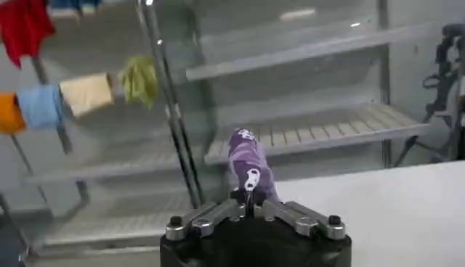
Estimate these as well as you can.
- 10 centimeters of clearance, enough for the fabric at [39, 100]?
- no
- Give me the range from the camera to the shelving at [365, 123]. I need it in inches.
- Estimated at 41.4 inches.
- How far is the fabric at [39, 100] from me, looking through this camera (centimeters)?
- Roughly 104.1 centimeters from the viewpoint.
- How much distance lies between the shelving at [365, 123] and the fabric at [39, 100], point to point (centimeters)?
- The distance is about 143.7 centimeters.
